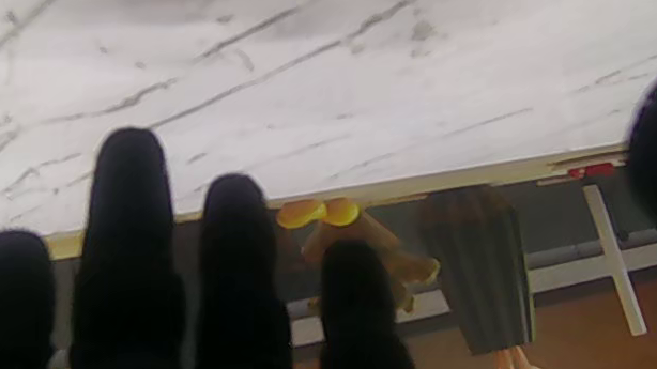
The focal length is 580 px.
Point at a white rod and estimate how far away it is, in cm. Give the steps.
Pixel: (590, 187)
Edges: (589, 184), (639, 335)
Apparent span = √((639 - 589)² + (335 - 184)²) = 159 px
Real span ≈ 18.9 cm
Depth = focal length × real span / apparent span = 580 × 18.9 / 159 = 68.9 cm
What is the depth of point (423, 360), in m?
0.635
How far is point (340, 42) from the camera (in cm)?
17.9
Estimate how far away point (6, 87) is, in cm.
16.9
